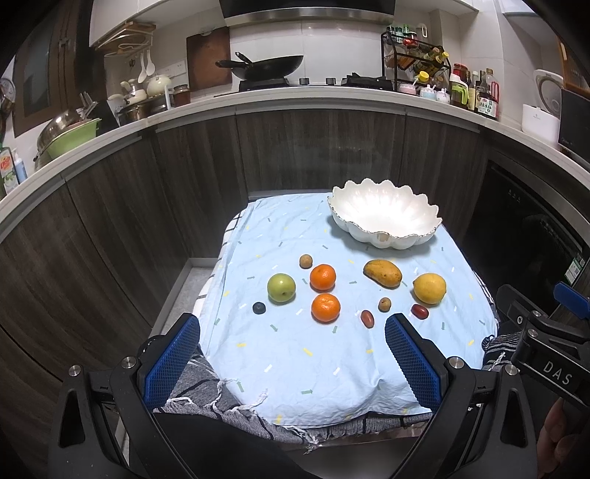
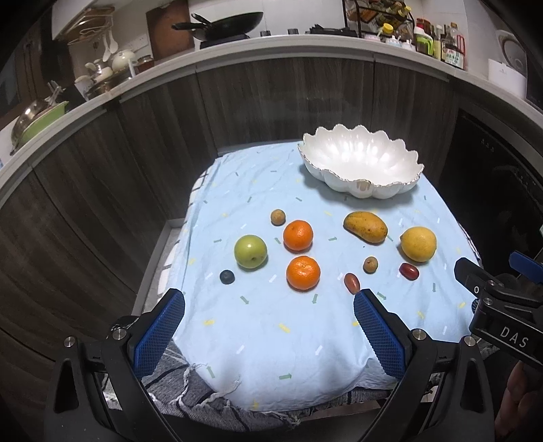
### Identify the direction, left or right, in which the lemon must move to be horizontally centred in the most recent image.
Left.

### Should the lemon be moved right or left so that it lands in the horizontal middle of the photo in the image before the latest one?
Left.

